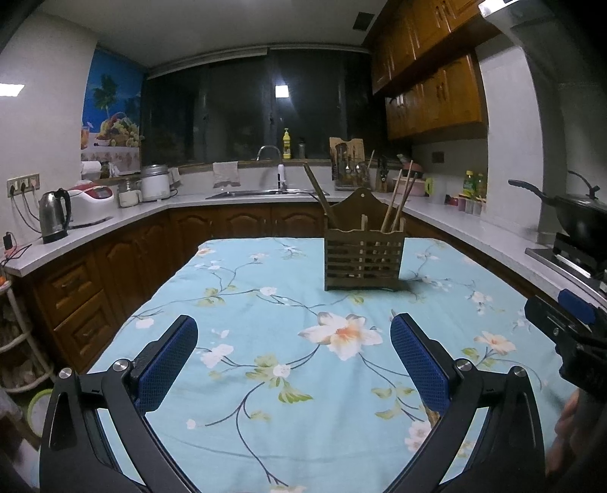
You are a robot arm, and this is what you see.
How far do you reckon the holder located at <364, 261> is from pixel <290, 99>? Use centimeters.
198.7
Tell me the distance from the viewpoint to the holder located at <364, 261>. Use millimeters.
404
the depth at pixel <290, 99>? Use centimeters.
182.3
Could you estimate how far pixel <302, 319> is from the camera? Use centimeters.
34.1
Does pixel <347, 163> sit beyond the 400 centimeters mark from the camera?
no
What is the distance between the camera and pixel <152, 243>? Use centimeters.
125.0
